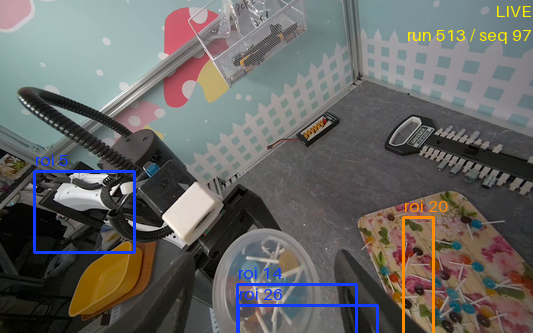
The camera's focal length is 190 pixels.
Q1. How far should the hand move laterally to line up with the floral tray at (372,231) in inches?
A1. right by 10.0

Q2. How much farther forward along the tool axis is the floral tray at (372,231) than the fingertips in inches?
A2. 10.2

